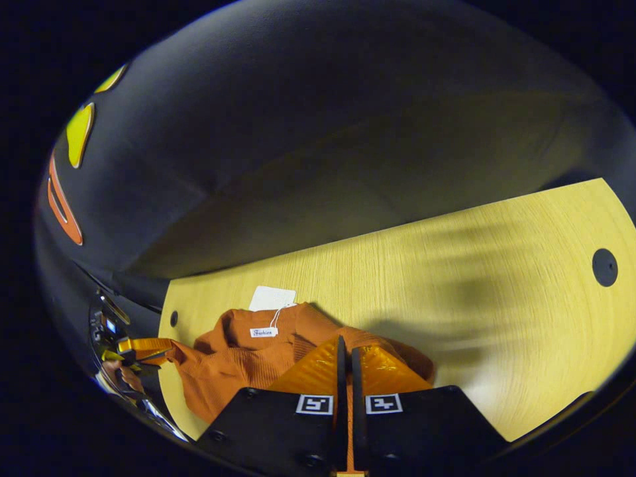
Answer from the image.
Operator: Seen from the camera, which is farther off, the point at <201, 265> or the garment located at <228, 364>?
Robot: point at <201, 265>
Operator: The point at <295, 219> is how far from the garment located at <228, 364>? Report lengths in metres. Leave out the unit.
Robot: 0.268
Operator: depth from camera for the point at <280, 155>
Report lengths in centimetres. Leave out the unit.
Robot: 14.7
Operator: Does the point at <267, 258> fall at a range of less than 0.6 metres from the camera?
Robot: Yep
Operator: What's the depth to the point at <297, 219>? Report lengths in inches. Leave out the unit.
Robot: 9.6
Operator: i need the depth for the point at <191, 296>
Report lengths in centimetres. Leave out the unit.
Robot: 47.8
